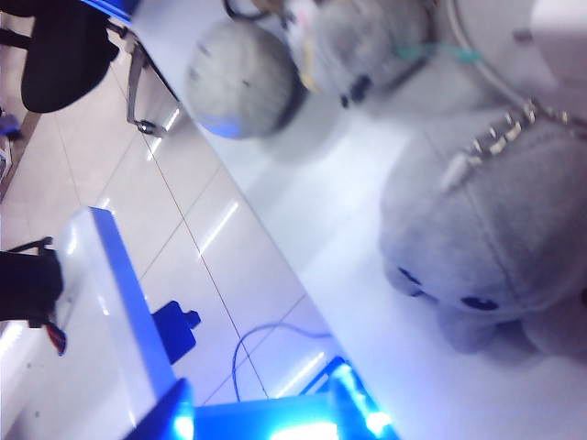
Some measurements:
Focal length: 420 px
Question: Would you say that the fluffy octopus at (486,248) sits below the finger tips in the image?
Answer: No.

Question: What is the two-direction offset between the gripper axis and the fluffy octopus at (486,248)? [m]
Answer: Go 0.055m to the right and 0.021m up.

